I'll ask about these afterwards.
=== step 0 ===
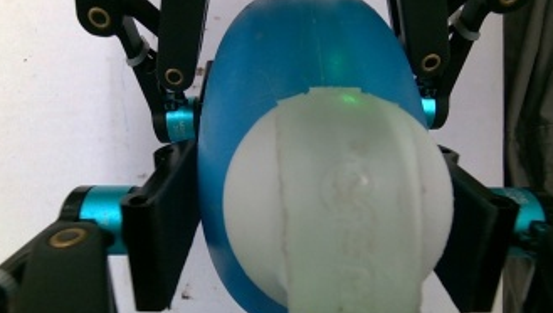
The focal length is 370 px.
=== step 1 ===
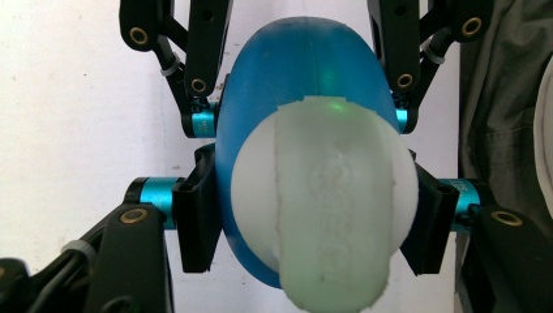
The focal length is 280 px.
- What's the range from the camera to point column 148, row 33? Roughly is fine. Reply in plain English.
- The camera is 9 centimetres from point column 148, row 33.
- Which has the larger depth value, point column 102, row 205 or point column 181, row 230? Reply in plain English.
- Point column 102, row 205 is deeper.
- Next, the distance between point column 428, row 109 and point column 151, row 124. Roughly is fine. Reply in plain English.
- About 28 centimetres apart.
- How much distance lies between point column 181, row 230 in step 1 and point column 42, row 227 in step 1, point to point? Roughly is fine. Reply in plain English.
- My estimate is 31 centimetres.
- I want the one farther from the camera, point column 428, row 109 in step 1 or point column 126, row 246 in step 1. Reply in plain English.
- Point column 428, row 109 in step 1, by depth.
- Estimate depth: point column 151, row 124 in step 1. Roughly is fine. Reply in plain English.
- I'd say 29 centimetres.
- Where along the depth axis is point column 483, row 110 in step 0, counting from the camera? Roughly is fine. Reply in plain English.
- The depth is 29 centimetres.
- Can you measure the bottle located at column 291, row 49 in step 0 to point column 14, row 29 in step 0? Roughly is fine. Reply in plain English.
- I'd say 31 centimetres.
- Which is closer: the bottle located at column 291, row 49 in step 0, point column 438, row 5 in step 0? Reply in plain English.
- Closer: the bottle located at column 291, row 49 in step 0
